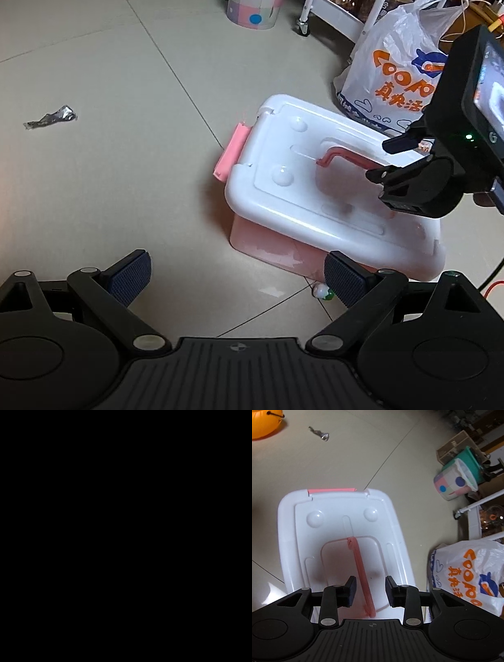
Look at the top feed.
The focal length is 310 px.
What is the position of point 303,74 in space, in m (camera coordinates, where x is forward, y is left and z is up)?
(0.712, -0.133, 0.326)

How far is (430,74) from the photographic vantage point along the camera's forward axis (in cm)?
48.4

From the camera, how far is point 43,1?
0.706 meters

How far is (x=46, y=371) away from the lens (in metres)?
0.044

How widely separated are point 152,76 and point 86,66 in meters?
0.167

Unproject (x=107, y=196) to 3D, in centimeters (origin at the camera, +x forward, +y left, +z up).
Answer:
(43.6, 22.4, 1.1)

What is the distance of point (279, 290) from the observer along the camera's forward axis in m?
0.426

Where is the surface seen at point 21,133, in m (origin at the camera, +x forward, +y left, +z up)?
(0.447, 0.442, 0.128)

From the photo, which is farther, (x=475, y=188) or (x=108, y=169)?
(x=108, y=169)

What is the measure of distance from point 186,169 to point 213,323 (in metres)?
0.250

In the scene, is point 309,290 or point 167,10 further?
point 167,10

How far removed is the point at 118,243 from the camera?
1.329 feet

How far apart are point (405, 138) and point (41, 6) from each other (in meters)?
1.141

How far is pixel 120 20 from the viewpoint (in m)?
0.692

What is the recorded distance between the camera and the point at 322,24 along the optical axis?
904mm

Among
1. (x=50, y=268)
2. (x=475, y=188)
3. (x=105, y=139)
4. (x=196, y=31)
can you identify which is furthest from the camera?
(x=196, y=31)

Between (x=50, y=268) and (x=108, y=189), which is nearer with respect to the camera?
(x=50, y=268)

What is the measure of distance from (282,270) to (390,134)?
39.4 cm

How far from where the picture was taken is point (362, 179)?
34.8cm

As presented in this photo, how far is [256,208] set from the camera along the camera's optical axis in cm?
29.8

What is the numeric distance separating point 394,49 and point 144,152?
531 mm

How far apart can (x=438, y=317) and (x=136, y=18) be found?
93.1 cm

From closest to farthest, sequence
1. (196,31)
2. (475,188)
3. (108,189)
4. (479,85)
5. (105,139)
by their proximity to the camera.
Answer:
1. (479,85)
2. (475,188)
3. (108,189)
4. (105,139)
5. (196,31)
